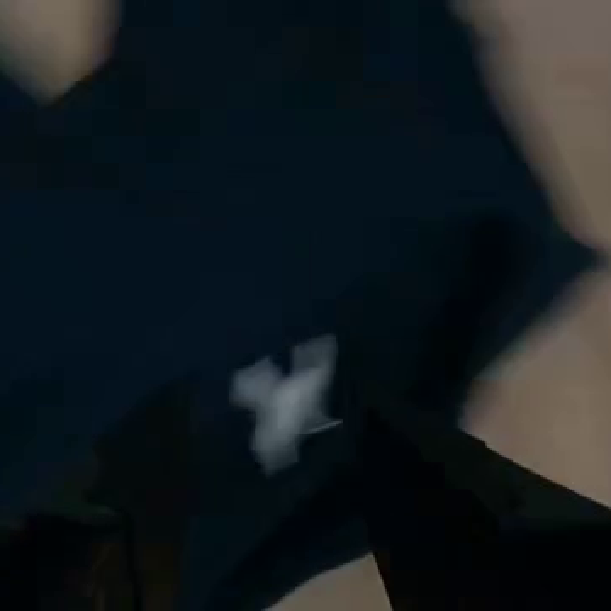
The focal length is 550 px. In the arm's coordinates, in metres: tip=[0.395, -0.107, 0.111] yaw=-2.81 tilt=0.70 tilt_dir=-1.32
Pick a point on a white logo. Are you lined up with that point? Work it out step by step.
White logo: at (282, 404)
Going straight down, the gripper lands at: (241, 457)
Gap right in the picture ≈ 0.016 m
Gap up in the picture ≈ 0.020 m
Picture right, in the arm's axes = (cos(yaw), sin(yaw)) = (cos(-2.81), sin(-2.81)) = (-0.946, -0.326)
Picture up, in the arm's axes = (-sin(yaw), cos(yaw)) = (0.326, -0.946)
Move = gap right × picture right + gap up × picture up = 0.016 × (-0.946, -0.326) + 0.020 × (0.326, -0.946) = (-0.009, -0.024) m
Goal = tip + move = (0.395, -0.107) + (-0.009, -0.024) = (0.386, -0.131) m
Length of the move = √((-0.009)² + (-0.024)²) = 0.026 m
Lined up (within 0.02 m)? 0.026 ≥ 0.02, so no
